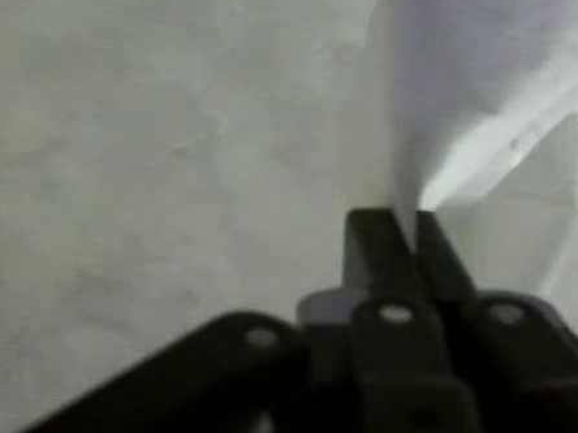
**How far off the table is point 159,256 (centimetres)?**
approximately 0.0 cm

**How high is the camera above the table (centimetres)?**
approximately 46.6 cm

